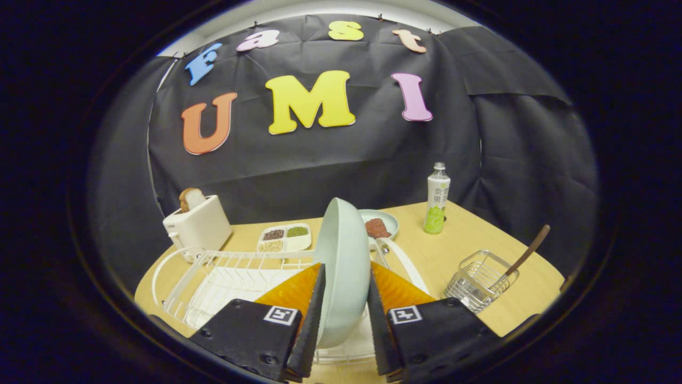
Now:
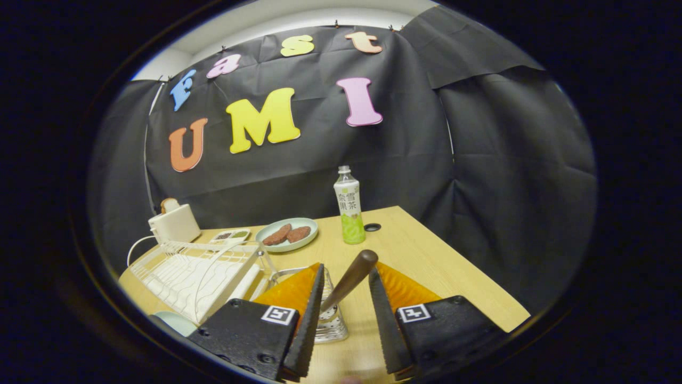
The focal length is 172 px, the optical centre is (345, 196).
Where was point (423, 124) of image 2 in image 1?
[459, 125]
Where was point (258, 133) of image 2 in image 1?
[307, 114]
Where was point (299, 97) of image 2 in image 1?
[353, 83]
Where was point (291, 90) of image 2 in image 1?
[346, 74]
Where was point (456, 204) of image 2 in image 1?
[479, 199]
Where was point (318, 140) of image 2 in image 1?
[373, 129]
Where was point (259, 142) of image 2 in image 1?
[307, 124]
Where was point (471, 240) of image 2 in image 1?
hidden
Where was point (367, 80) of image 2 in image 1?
[419, 78]
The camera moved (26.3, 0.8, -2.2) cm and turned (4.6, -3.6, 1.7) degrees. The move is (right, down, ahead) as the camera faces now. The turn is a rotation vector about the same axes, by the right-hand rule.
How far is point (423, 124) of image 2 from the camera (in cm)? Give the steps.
In image 1: (459, 125)
Lens distortion: too large to triangulate
Depth ≈ 70.2 cm
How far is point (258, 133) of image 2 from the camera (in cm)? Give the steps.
In image 1: (307, 114)
Lens distortion: too large to triangulate
Depth ≈ 63.4 cm
